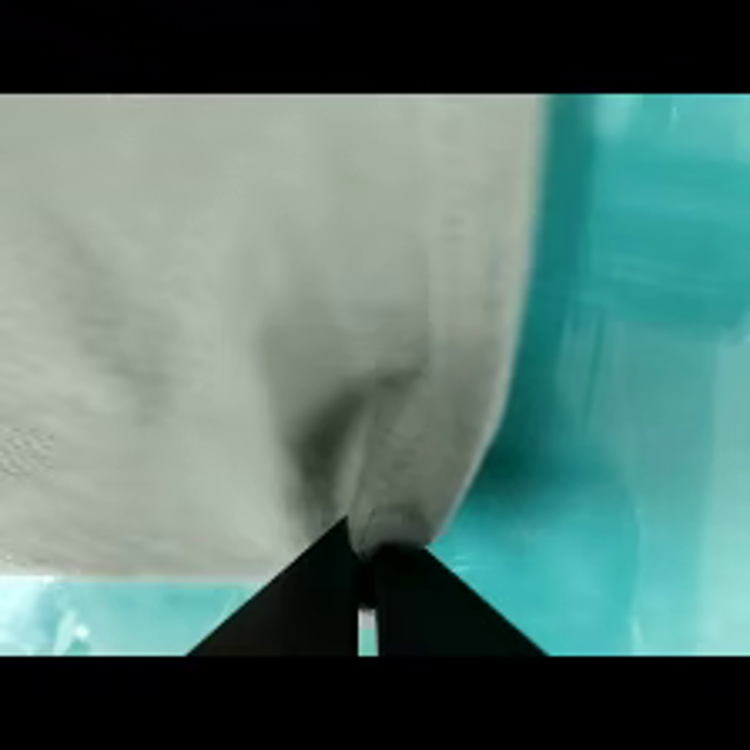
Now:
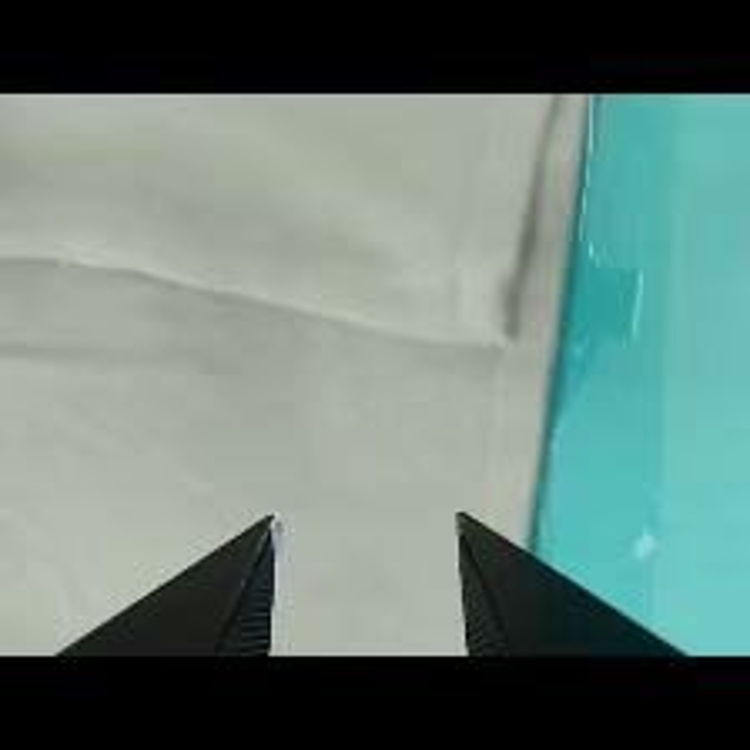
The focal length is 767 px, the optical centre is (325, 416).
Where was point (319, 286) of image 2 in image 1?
out of view
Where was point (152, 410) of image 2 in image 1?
out of view
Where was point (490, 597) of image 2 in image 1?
on the gripper
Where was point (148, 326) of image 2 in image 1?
out of view
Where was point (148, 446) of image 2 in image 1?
out of view
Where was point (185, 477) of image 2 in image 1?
out of view
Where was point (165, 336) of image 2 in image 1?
out of view
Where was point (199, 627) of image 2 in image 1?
on the gripper
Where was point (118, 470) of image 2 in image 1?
out of view
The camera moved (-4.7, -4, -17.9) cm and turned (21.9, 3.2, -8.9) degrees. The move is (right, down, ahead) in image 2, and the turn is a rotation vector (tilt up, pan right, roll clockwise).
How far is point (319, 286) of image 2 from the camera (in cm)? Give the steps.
Match in image 1: out of view, so can't triangulate
Depth by eye ~ 27.6 cm
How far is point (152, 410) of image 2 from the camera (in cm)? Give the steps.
Match in image 1: out of view, so can't triangulate
Depth by eye ~ 30.2 cm
